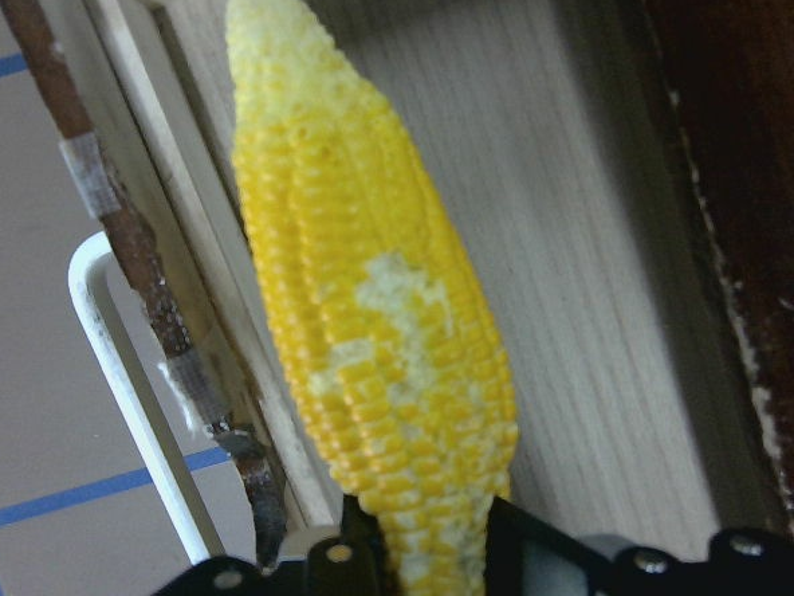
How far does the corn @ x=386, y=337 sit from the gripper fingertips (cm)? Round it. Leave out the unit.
6
